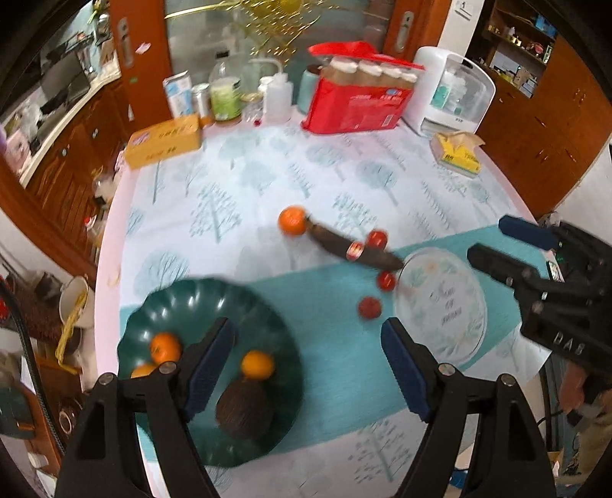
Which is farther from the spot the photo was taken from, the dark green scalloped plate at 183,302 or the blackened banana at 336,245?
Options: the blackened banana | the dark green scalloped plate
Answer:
the blackened banana
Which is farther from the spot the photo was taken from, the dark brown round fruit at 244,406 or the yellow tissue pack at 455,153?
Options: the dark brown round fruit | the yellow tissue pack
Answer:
the yellow tissue pack
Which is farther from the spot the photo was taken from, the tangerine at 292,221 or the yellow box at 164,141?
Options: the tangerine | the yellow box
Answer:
the yellow box
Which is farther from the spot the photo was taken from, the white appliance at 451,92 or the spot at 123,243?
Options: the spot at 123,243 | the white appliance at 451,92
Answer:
the white appliance at 451,92
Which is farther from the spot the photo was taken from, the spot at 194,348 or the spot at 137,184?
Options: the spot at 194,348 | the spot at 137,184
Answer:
the spot at 137,184
